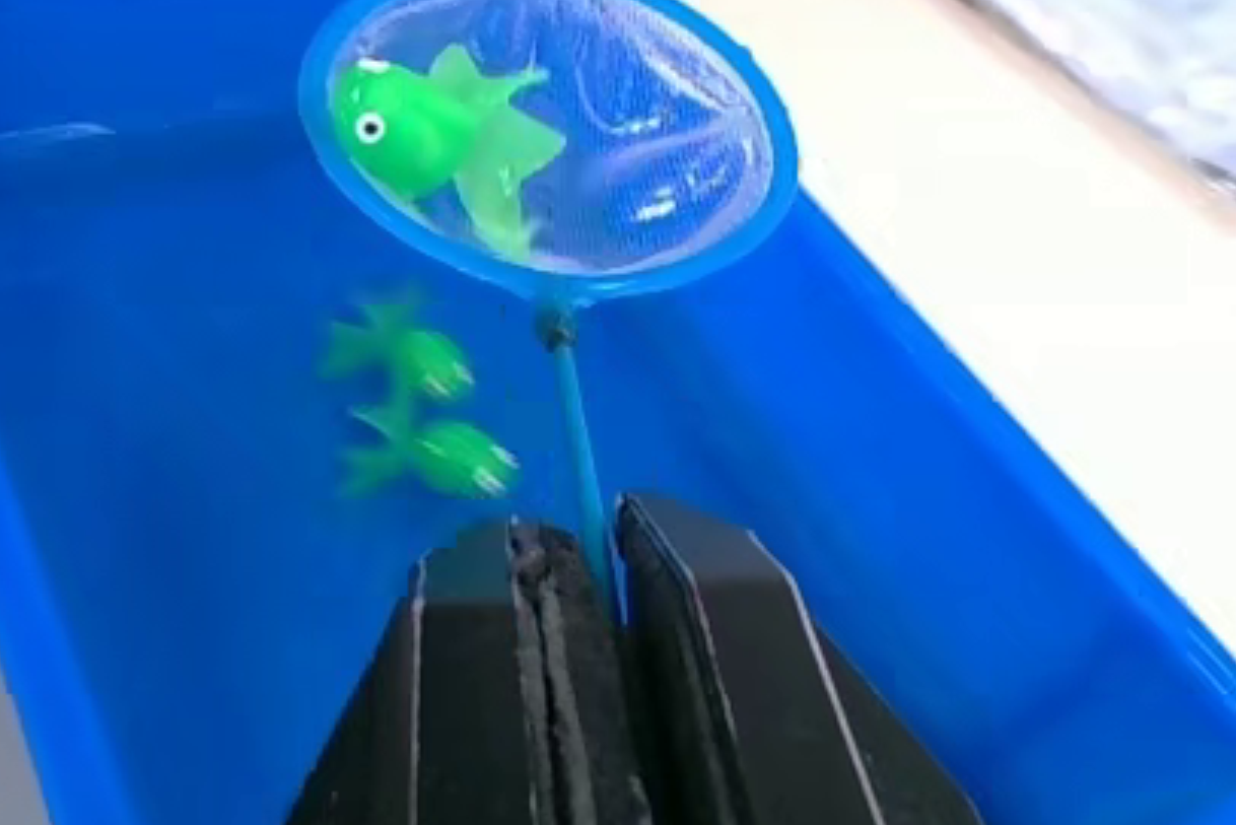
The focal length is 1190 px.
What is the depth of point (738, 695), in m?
0.065
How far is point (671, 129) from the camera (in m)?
0.177
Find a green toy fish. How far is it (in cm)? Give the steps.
Pixel: (455, 458)
Edge pixels: (349, 451), (510, 455)
Apparent size = sqrt((510 - 349)^2 + (455 - 451)^2) = 161 px
Actual size: about 3.5 cm
Depth = focal length * actual size / apparent size = 1190 * 3.5 / 161 = 25.9 cm
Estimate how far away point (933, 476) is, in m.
0.236
